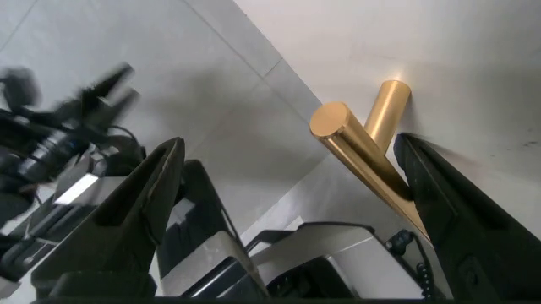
Distance of the spot at pixel <189, 204> from the lens, in millimetres?
Answer: 578 millimeters
Between the spot at pixel <334, 232> and the spot at pixel <307, 138>, what's closest to the camera?
Answer: the spot at pixel <334, 232>
distance from camera to the spot at pixel <280, 125>, in millimetres?
Answer: 782 millimeters
Distance from the spot at pixel <248, 122> to the spot at pixel <355, 257>, in millimetres?
Answer: 433 millimeters
Of the spot at pixel <355, 257> and the spot at pixel <286, 181>, is the latter farther from the camera? (Y/N)
Answer: Y
How far does the spot at pixel <248, 122> lie from the point of view of this shot, in millimetres?
Answer: 747 millimeters
Determine the distance from the spot at pixel <280, 125> to the spot at pixel <286, 181>. Answer in millimetres.
Answer: 248 millimeters
